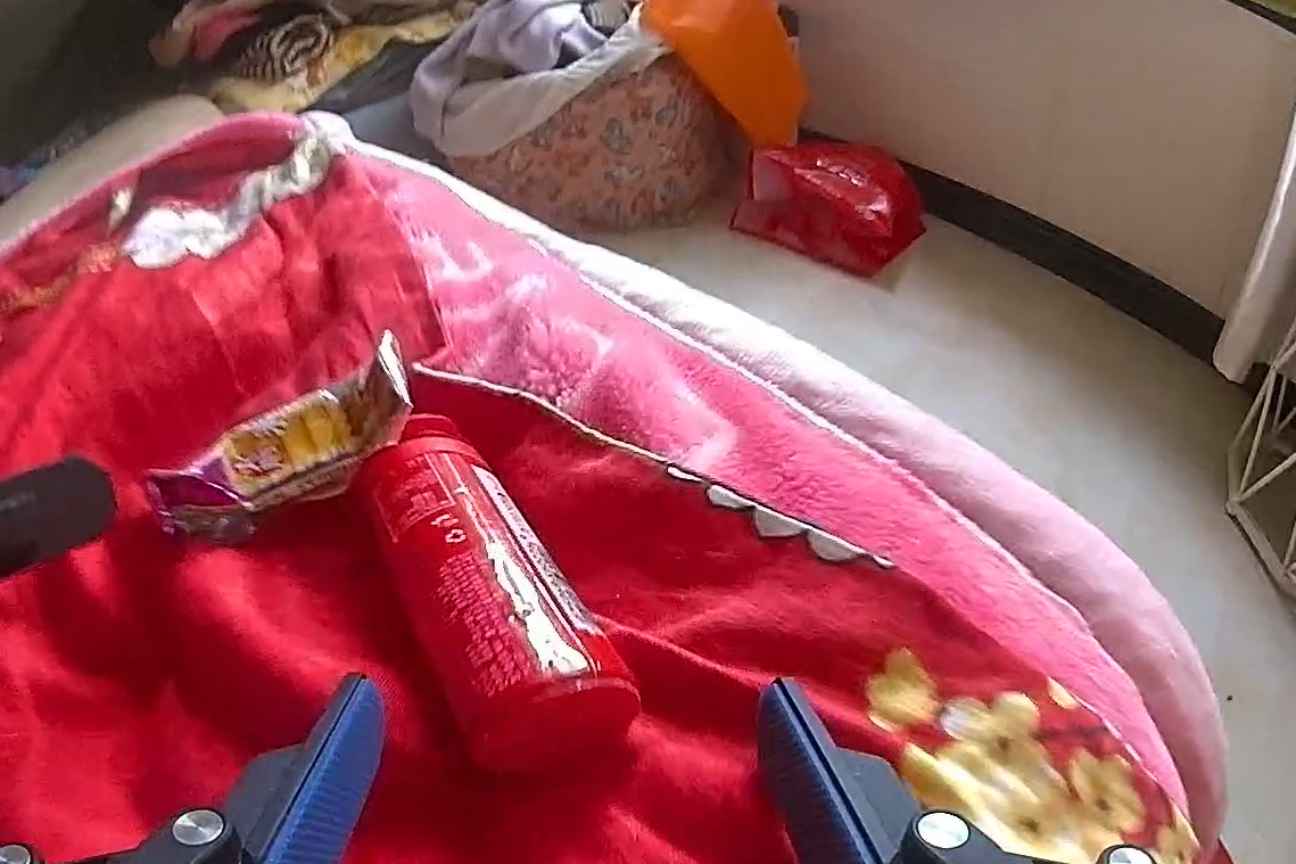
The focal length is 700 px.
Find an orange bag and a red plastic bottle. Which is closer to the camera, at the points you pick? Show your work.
Orange bag: at (731, 35), depth ≈ 101.5 cm
Red plastic bottle: at (497, 593), depth ≈ 13.4 cm
Depths: 13.4 < 101.5
Answer: red plastic bottle
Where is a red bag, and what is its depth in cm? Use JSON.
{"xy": [827, 206], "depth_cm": 109.9}
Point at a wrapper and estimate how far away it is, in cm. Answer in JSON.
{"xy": [287, 457], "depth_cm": 17.0}
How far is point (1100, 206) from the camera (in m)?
0.881
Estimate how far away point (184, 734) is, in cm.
13.6
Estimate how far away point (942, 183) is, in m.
1.140
